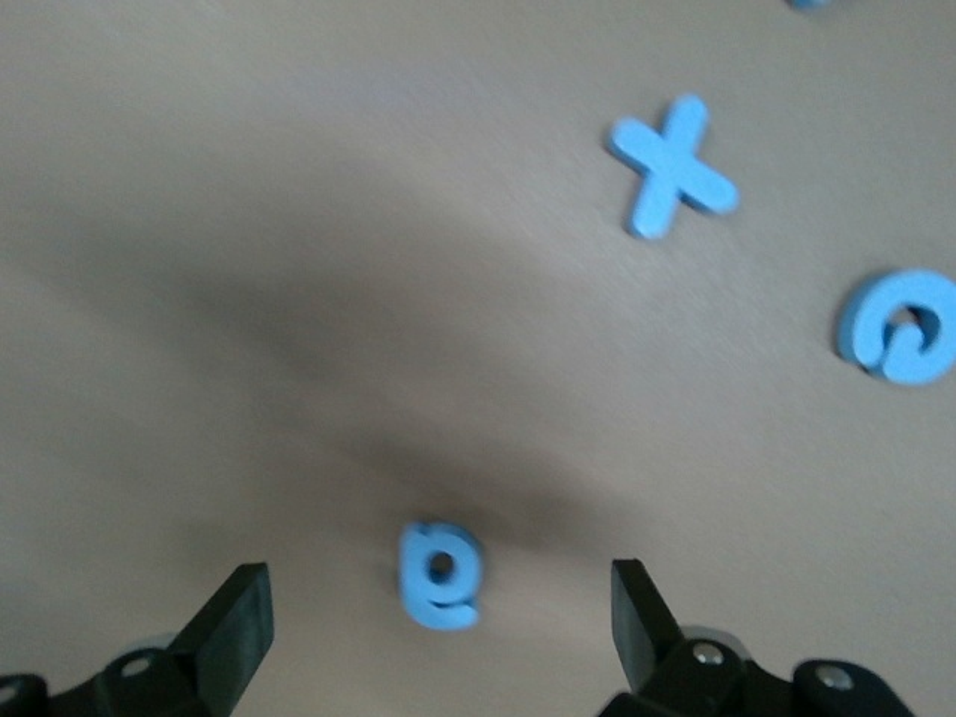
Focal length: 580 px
How far does the small blue letter at column 436, row 598 sit from the gripper fingertips in centimeters? No need to be exact.

2

